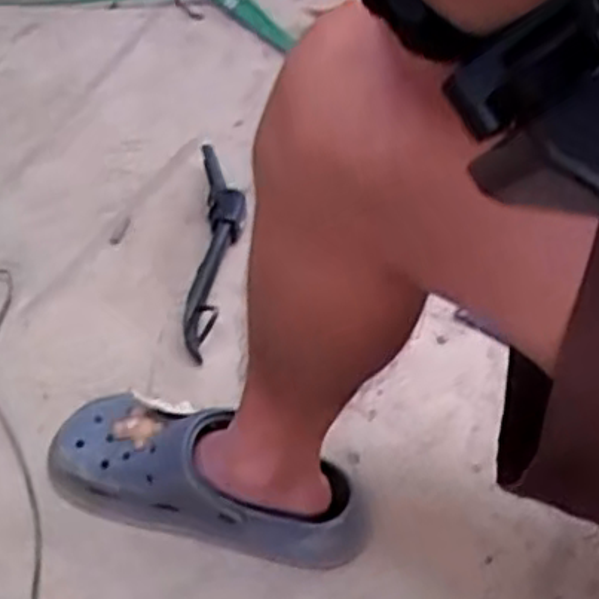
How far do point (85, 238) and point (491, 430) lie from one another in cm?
50.0

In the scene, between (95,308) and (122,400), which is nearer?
(122,400)

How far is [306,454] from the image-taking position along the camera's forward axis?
0.65 m

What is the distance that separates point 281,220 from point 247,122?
77.8 cm

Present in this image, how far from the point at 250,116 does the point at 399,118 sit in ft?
2.74

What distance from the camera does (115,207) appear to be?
1.05 m

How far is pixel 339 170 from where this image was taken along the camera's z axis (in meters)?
0.40

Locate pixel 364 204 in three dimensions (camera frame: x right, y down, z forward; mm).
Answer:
(29, -42, 406)

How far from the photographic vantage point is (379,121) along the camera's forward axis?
384 mm

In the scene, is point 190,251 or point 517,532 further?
point 190,251

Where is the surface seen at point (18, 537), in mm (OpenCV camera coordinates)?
(-241, 203, 741)

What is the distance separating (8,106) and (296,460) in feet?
2.46

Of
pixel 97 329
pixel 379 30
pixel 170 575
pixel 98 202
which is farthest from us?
pixel 98 202

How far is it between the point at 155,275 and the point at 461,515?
418mm

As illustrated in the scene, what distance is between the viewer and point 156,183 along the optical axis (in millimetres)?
1085

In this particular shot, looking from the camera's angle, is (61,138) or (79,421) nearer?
(79,421)

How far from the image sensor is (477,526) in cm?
74.8

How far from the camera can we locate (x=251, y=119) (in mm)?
1195

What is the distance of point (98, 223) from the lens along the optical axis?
3.401ft

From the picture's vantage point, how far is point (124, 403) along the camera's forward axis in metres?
0.77

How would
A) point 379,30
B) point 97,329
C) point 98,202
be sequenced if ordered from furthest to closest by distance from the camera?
point 98,202
point 97,329
point 379,30

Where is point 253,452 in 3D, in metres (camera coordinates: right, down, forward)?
(-0.034, 0.112, 0.649)

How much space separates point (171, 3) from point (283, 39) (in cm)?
20.7
